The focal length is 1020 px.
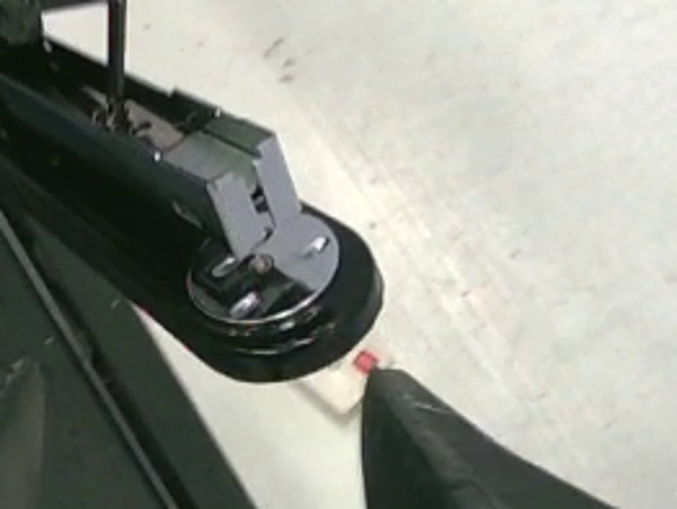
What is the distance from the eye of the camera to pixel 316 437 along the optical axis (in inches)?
16.71

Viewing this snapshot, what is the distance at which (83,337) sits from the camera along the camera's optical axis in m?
0.45

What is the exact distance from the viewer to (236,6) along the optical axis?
481mm

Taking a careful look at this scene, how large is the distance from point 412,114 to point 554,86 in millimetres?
62

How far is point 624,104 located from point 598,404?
0.422ft

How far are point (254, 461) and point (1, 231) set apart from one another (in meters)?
0.16

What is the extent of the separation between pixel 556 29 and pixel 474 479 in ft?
1.28

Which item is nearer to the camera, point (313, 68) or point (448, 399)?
point (448, 399)

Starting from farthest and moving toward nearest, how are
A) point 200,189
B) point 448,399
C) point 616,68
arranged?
1. point 616,68
2. point 448,399
3. point 200,189

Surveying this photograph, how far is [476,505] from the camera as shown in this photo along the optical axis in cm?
9.2

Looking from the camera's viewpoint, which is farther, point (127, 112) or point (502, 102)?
point (502, 102)

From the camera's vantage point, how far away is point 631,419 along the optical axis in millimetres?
415

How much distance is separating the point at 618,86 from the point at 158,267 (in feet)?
1.04

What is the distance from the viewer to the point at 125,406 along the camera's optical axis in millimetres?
441

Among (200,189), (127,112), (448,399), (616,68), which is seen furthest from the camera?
(616,68)

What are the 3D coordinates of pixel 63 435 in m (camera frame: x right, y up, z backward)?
(-0.121, -0.079, -0.435)

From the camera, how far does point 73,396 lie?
17.33 inches

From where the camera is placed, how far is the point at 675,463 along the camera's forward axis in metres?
0.41

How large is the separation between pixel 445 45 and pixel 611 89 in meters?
0.07

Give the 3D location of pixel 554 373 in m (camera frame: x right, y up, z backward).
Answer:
(0.086, -0.048, -0.422)

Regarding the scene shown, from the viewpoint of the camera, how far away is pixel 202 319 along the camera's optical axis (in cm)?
17.6

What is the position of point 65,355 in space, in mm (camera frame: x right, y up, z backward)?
(-122, -45, -446)

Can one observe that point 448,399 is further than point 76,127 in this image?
Yes
